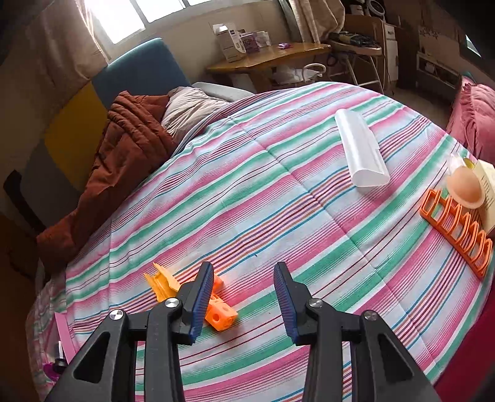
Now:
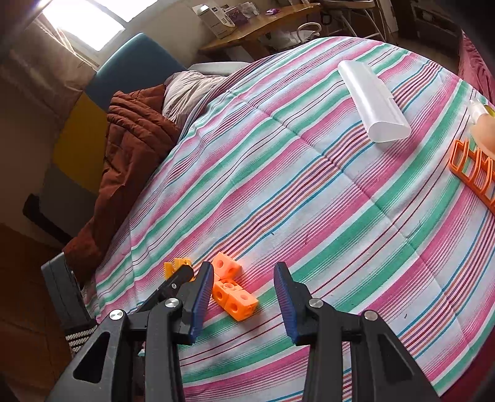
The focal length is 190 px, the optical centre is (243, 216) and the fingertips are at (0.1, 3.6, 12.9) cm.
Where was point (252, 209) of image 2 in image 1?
[239, 231]
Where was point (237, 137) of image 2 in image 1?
[232, 163]
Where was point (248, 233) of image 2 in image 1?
[233, 252]
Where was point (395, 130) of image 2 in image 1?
[375, 177]
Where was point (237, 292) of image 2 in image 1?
[219, 304]
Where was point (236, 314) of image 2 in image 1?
[217, 324]
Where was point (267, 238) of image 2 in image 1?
[250, 259]
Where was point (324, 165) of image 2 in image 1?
[308, 201]
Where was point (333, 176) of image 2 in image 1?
[316, 212]
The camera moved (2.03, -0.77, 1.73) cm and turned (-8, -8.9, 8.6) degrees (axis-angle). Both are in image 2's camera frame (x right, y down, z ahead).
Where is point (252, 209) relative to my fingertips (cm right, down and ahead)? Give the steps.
In image 1: (239, 231)
Lens distortion: small
Without the rotation = (239, 231) rotated by (8, 8.9, -8.6) degrees = (269, 203)
Shift in x = 269 - 252 = 17 px
Pixels from centre = 269 - 243 = 26 px
Depth = (focal length * move right - pixels from centre * move ahead) / shift = (190 * 2.03 - 26 * 1.73) / 17 = (385.7 - 44.98) / 17 = 340.72 / 17 = 20.0 cm
Right of the camera = (x - centre x) * depth / focal length = (252 - 243) * 20.0 / 190 = 0.9 cm
Down from the camera = (y - centre y) * depth / focal length = (209 - 216) * 20.0 / 190 = -0.7 cm
Offset = (right, down, depth) - fingertips = (0.9, -0.7, 20.0) - (0.1, 3.6, 12.9) = (0.8, -4.3, 7.1) cm
Between the fingers? no
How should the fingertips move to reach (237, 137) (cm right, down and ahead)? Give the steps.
In image 1: (232, 163)
Lens distortion: small
Without the rotation = (232, 163) rotated by (8, 8.9, -8.6) degrees = (251, 133)
Shift in x = 251 - 237 = 14 px
Pixels from centre = 251 - 243 = 8 px
Depth = (focal length * move right - pixels from centre * move ahead) / shift = (190 * 2.03 - 8 * 1.73) / 14 = (385.7 - 13.84) / 14 = 371.86 / 14 = 26.6 cm
Right of the camera ≈ -0.9 cm
Down from the camera ≈ -11.7 cm
Offset = (right, down, depth) - fingertips = (-0.9, -11.7, 26.6) - (0.1, 3.6, 12.9) = (-1.0, -15.3, 13.7) cm
Between the fingers? no
